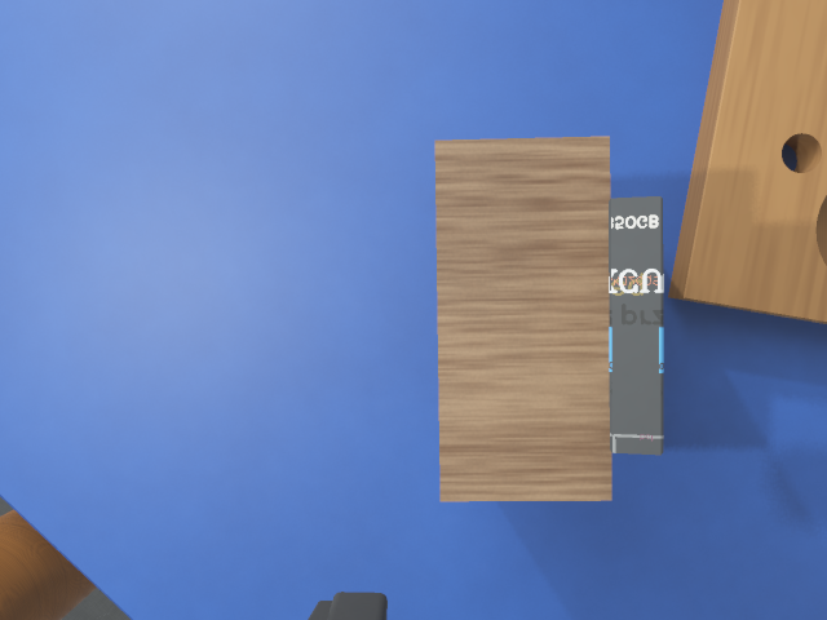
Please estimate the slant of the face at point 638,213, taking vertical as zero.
76 degrees.
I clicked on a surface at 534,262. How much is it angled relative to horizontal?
0 degrees.
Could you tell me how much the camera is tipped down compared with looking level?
87 degrees.
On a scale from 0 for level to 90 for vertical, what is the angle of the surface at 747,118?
0 degrees.
